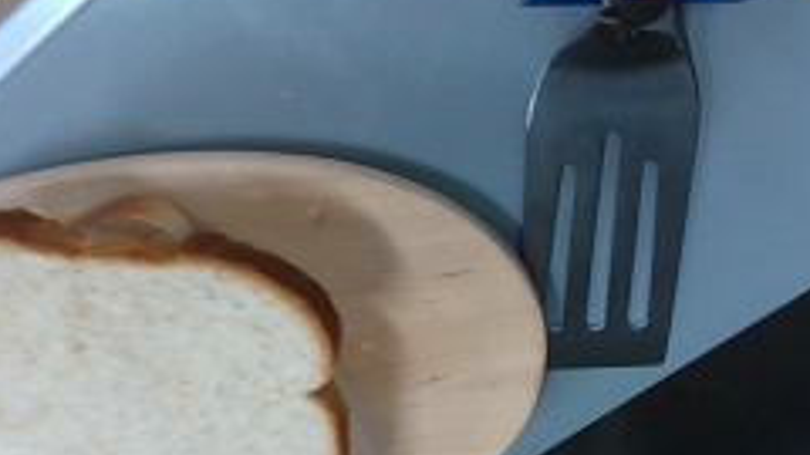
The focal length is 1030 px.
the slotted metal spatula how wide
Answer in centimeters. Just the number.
4.1
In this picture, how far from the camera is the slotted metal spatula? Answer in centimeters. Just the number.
25.1
